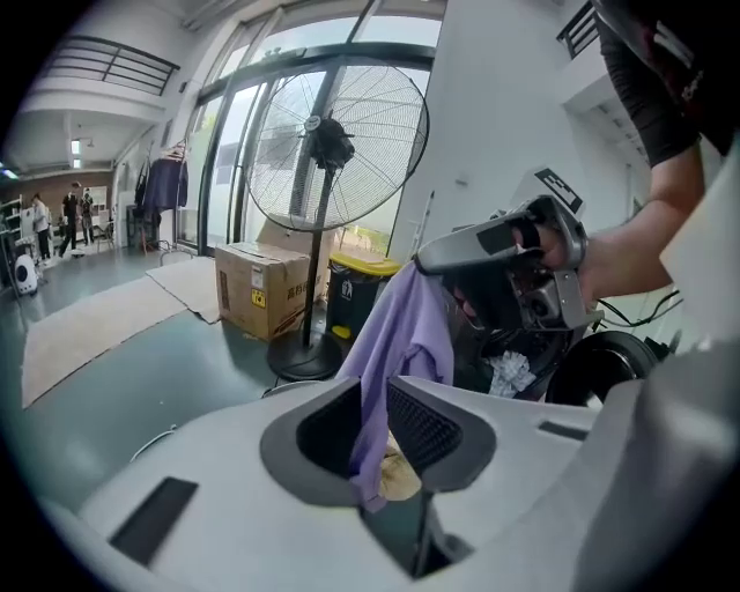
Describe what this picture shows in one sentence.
A fisheye view of a bright room with tall windows shows a purple cloth held up by grippers, with a large fan, a cardboard box and a bin behind it.
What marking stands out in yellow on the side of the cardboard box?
There is a small yellow label with a dark symbol on it.
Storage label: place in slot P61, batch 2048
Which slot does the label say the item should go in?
Slot P61
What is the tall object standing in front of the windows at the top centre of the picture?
It is a large pedestal fan with a round wire cage.
From the camera, how far is the standing fan near column 337, row 140? (in inches) Leave out the unit.
20.9
